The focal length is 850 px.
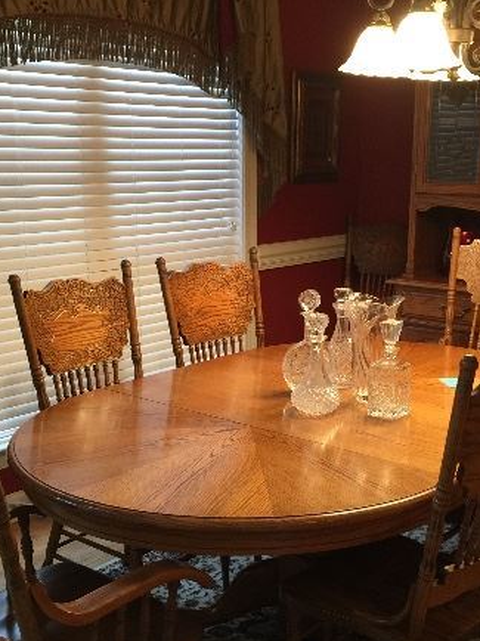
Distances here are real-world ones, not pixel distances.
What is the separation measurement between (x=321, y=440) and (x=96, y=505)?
0.60 m

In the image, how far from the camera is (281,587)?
2010mm

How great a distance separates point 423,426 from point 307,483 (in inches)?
19.5

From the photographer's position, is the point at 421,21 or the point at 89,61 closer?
the point at 421,21

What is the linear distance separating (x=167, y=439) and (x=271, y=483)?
0.37 metres

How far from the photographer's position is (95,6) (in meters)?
3.27

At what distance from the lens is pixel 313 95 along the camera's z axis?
14.8ft

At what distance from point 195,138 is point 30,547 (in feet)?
8.04

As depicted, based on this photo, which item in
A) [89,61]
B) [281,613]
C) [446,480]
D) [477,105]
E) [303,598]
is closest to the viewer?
[446,480]

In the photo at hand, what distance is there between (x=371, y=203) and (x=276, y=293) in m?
0.89

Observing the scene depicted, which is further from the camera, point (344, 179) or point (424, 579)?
point (344, 179)

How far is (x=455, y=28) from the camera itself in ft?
7.43

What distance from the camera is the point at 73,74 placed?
3.44 metres

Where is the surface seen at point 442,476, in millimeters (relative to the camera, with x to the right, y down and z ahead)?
(391, 300, 1610)

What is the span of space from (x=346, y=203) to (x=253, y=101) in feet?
3.74

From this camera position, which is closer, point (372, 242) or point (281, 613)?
point (281, 613)

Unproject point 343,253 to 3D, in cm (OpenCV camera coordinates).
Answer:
(60, -39, 496)

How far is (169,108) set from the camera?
389 centimetres

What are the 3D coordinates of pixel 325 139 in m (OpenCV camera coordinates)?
(0.46, -0.97, 4.66)

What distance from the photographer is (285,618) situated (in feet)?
6.72

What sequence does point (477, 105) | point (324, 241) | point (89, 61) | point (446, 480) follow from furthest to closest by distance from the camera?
point (324, 241), point (477, 105), point (89, 61), point (446, 480)

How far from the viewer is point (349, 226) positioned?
4.89 meters

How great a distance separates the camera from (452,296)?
3311 millimetres
